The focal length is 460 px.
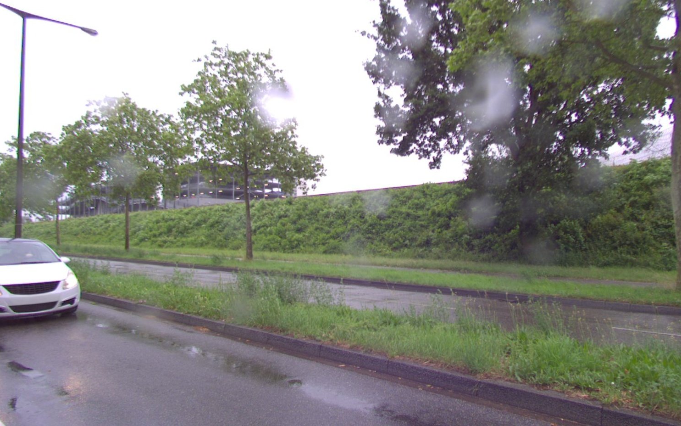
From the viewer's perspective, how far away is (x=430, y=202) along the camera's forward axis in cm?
3516

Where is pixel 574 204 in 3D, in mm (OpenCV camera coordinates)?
(12034, -420, 22987)

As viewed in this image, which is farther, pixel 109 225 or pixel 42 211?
pixel 109 225

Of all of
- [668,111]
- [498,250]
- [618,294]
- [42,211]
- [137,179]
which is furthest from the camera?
[42,211]

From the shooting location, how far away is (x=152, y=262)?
87.0ft

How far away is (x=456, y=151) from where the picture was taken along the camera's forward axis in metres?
21.7

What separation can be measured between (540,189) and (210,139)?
55.6ft

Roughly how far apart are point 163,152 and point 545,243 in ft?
87.8

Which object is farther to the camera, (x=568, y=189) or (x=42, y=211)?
(x=42, y=211)

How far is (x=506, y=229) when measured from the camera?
23.8m

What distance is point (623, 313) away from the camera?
9986mm

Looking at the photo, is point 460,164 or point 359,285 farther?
point 460,164

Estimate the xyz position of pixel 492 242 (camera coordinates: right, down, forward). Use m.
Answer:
(9.05, 1.68, 26.78)

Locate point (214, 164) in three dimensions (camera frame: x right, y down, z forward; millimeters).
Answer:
(-7173, -2705, 26546)

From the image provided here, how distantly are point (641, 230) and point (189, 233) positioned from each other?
1836 inches

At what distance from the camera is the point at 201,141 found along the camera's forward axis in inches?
969

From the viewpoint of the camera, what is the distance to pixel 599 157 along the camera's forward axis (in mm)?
23450

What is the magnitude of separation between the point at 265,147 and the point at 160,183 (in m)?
15.1

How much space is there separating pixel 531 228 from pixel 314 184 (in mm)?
11755

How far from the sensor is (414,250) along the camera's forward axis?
29.5 metres

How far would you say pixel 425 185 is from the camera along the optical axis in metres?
37.5

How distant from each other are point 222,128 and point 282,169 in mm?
3870

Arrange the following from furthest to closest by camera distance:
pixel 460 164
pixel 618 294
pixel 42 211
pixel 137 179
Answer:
pixel 460 164 > pixel 42 211 > pixel 137 179 > pixel 618 294
